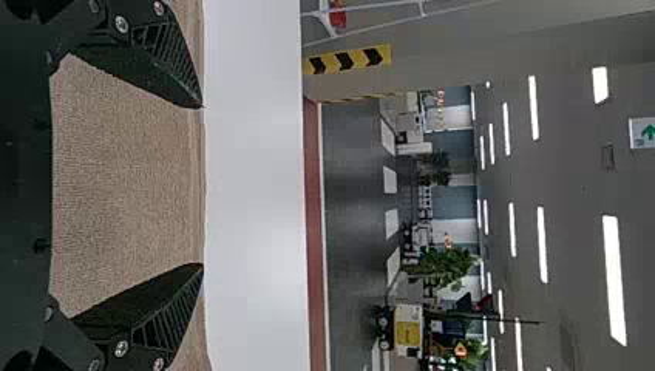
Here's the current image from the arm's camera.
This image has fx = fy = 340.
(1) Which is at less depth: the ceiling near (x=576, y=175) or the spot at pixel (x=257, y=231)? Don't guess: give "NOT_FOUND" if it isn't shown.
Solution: the spot at pixel (x=257, y=231)
